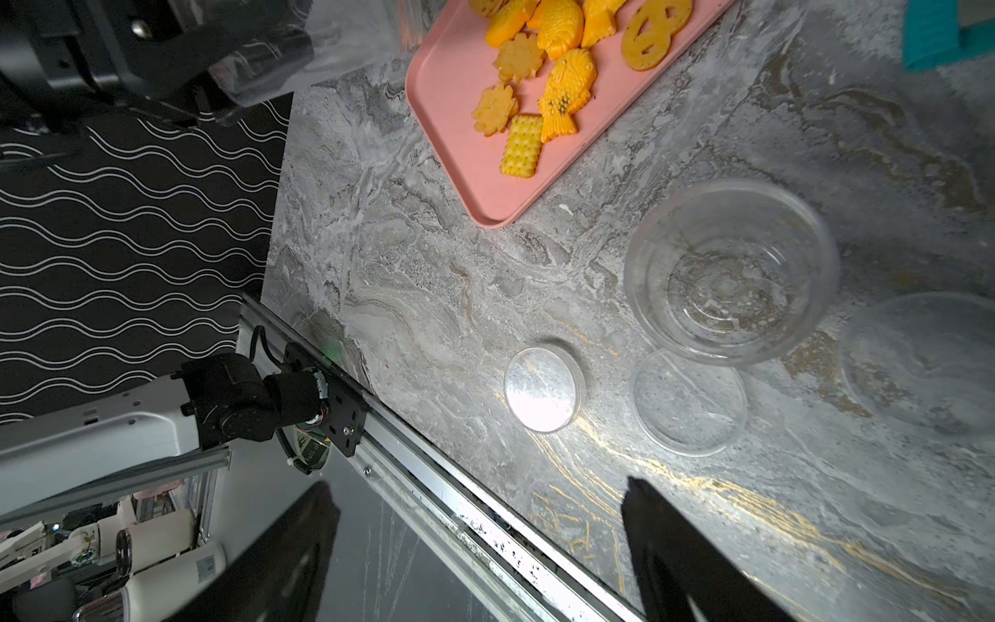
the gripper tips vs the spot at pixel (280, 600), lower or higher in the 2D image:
higher
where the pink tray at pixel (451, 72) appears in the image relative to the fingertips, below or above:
above
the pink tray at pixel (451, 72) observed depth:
35.5 centimetres
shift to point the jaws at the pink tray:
left by 3.6 centimetres, up by 12.7 centimetres
